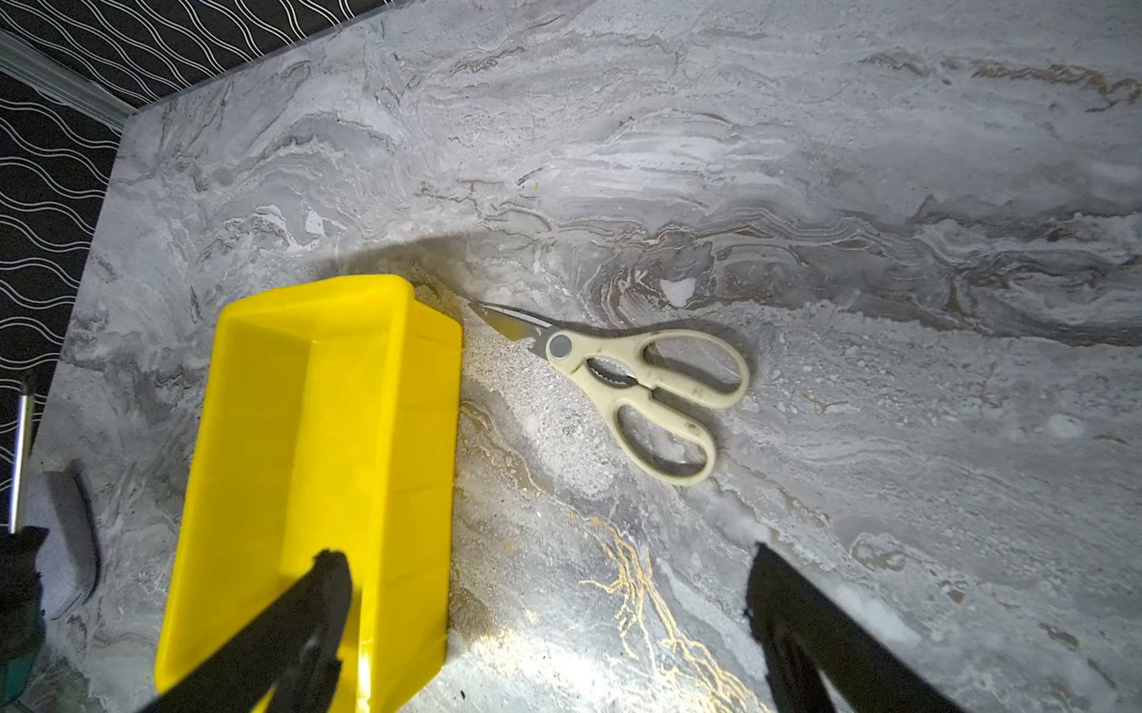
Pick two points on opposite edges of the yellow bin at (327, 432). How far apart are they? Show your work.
Real span ≈ 18.5 cm
Opposite edges: (190, 473), (450, 504)
Span in the image = √((450 - 190)² + (504 - 473)²) = 262 px
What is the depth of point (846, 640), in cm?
6.7
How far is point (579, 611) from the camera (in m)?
0.24
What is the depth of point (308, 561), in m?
0.32
